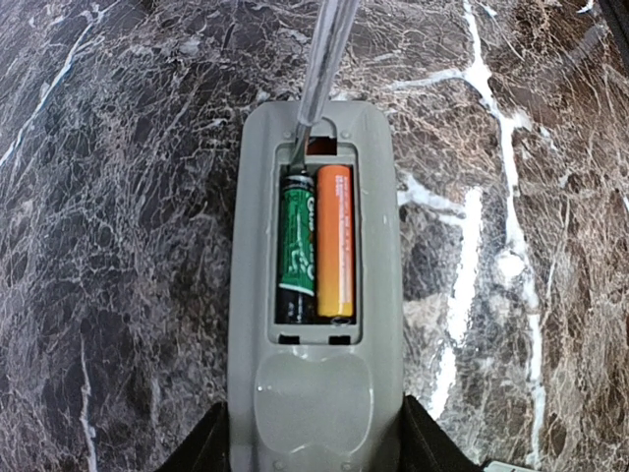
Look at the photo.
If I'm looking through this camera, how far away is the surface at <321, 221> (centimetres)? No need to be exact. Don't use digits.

Nine centimetres

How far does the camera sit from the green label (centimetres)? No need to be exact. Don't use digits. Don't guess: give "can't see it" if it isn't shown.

Nine centimetres

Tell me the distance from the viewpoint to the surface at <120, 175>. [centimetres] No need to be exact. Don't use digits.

Twelve centimetres

